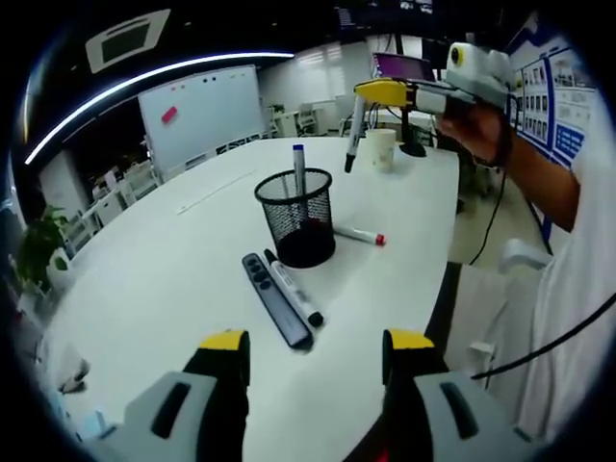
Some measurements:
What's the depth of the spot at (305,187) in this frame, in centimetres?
I'd estimate 25.6 centimetres.

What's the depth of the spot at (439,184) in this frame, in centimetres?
I'd estimate 38.2 centimetres.

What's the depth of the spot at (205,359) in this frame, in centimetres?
I'd estimate 7.1 centimetres.

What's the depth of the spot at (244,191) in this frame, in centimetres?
I'd estimate 49.1 centimetres.

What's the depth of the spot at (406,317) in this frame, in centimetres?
I'd estimate 17.5 centimetres.

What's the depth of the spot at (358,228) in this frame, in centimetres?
I'd estimate 29.9 centimetres.

